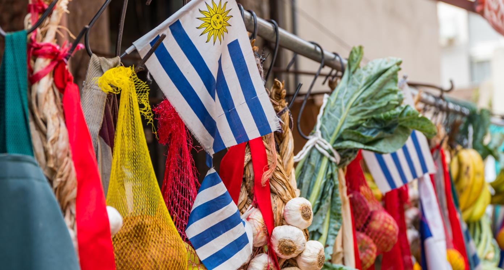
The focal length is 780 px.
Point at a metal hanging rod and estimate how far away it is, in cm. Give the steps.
Location: (292, 42)
Endpoints: (244, 19), (342, 67)
Span in the image = √((342 − 244)² + (67 − 19)²) = 109 px
True span ≈ 20.6 cm
Distance from the camera = focal length × true span ÷ span in the image = 780 × 20.6 ÷ 109 = 147.4 cm
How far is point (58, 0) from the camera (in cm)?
102.0
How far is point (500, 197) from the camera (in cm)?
258.1
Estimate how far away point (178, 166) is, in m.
1.197
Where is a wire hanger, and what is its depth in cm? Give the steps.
Location: (310, 92)
Endpoints: (301, 136), (321, 47)
Span in the image = √((321 − 301)² + (136 − 47)²) = 91 px
True span ≈ 17.3 cm
Distance from the camera = focal length × true span ÷ span in the image = 780 × 17.3 ÷ 91 = 148.3 cm
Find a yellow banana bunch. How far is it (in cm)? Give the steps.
Location: (469, 180)
Endpoints: (465, 149), (471, 214)
Span in the image = √((471 − 465)² + (214 − 149)²) = 65 px
True span ≈ 18.8 cm
Distance from the camera = focal length × true span ÷ span in the image = 780 × 18.8 ÷ 65 = 225.6 cm
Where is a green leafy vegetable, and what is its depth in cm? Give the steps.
Location: (356, 131)
Endpoints: (309, 232), (394, 58)
Span in the image = √((394 − 309)² + (232 − 58)²) = 194 px
True span ≈ 36.3 cm
Distance from the camera = focal length × true span ÷ span in the image = 780 × 36.3 ÷ 194 = 145.9 cm
